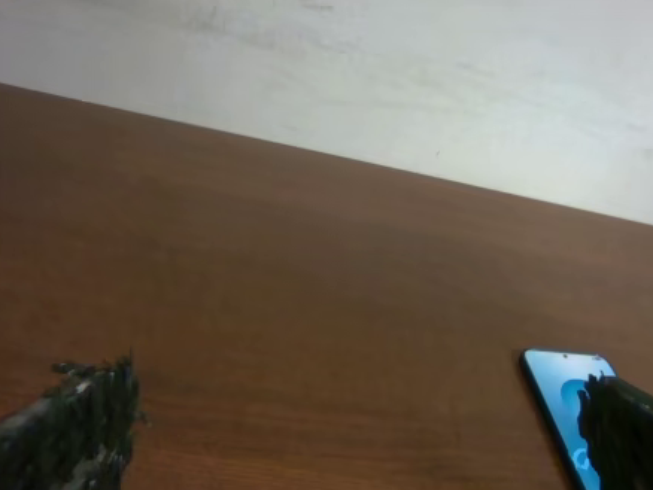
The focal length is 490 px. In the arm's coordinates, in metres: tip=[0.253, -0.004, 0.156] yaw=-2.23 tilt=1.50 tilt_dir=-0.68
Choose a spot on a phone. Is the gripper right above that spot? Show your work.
Phone: pixel (558, 370)
Going straight down, the gripper lands: below the image
Gap right in the image: about 0.181 m
Gap up in the image: about 0.192 m
Image right, in the arm's axes = (cos(yaw), sin(yaw)) = (cos(-2.23), sin(-2.23)) = (-0.612, -0.790)
Image up, in the arm's axes = (-sin(yaw), cos(yaw)) = (0.790, -0.612)
Move = gap right * image right + gap up * image up = 0.181 * (-0.612, -0.790) + 0.192 * (0.790, -0.612) = (0.041, -0.260) m
Target = tip + move = (0.253, -0.004) + (0.041, -0.260) = (0.294, -0.264) m
Distance to move = sqrt(0.041^2 + (-0.260)^2) = 0.263 m
Lined up (within 0.02 m)? 0.263 >= 0.02, so no
